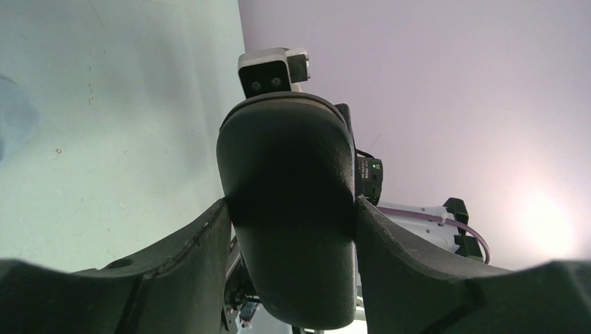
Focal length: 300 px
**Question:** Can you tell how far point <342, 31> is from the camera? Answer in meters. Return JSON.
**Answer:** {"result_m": 0.706}

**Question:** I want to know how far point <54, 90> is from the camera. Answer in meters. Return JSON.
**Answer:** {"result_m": 0.243}

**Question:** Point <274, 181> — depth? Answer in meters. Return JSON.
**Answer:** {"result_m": 0.124}

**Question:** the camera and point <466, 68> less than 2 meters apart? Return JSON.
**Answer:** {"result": true}

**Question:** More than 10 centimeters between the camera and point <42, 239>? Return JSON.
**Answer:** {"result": true}

